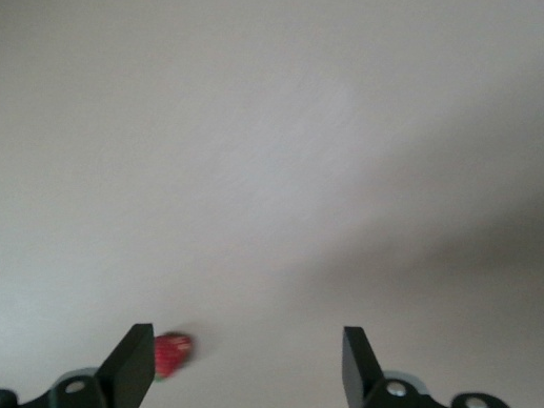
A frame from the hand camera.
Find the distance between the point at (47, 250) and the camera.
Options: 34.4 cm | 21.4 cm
34.4 cm

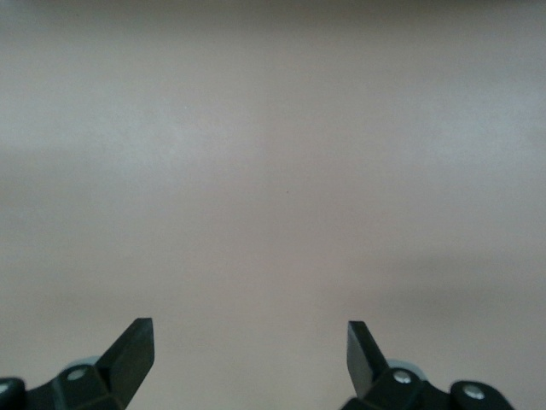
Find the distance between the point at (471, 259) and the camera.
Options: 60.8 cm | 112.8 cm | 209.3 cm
60.8 cm

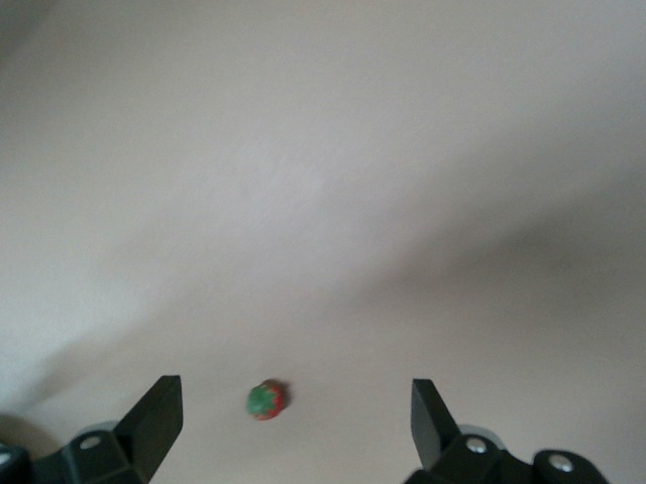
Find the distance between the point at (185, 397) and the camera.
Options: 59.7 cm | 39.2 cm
39.2 cm

